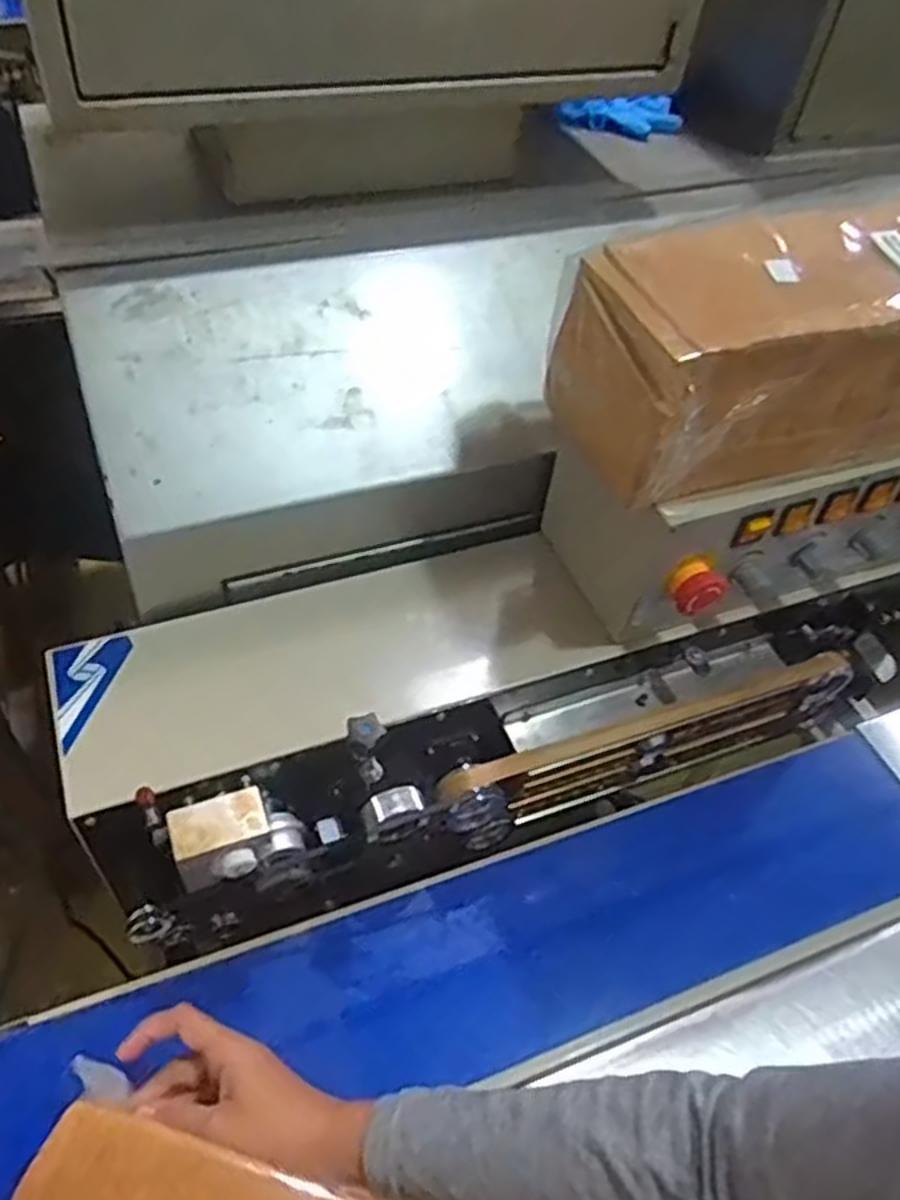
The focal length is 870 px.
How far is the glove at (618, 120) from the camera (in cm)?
86.8
